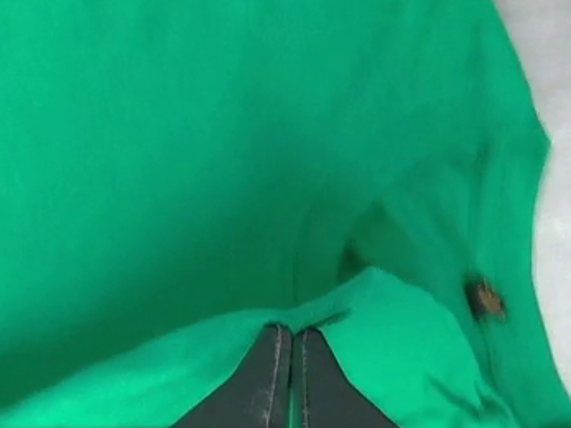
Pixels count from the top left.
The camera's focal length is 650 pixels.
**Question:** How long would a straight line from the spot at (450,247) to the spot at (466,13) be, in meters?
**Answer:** approx. 0.09 m

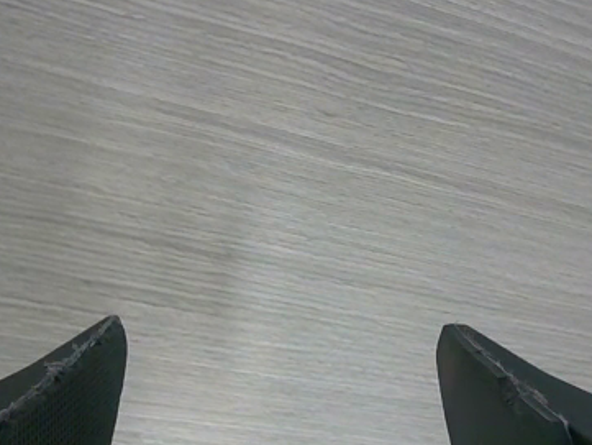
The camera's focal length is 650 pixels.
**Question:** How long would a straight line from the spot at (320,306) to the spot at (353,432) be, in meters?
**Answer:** approx. 0.07 m

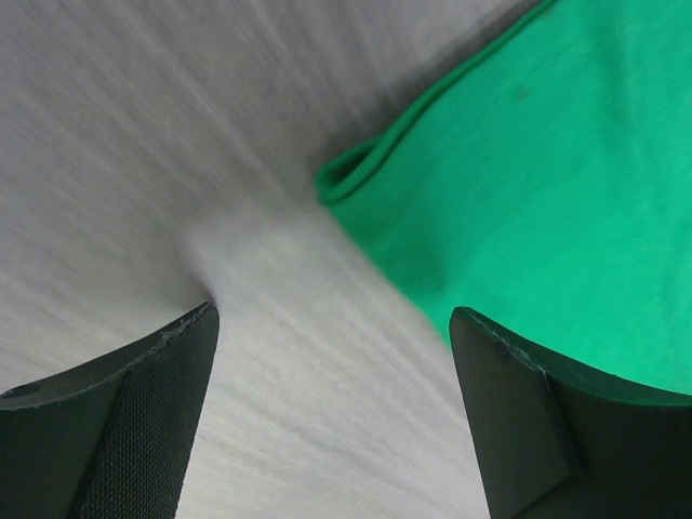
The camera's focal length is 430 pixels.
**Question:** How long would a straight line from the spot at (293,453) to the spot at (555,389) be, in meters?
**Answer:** approx. 0.17 m

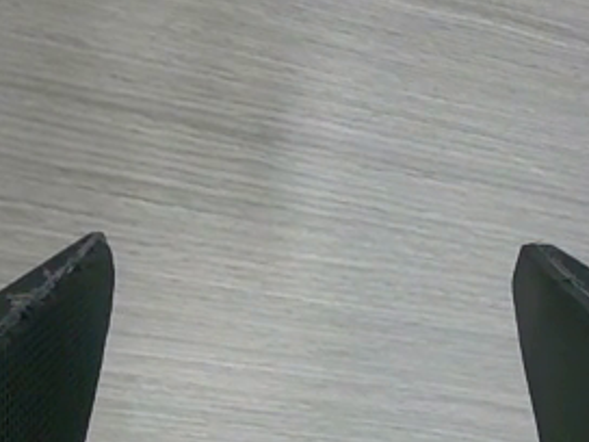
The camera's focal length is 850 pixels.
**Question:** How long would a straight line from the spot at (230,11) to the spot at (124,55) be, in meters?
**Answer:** approx. 0.04 m

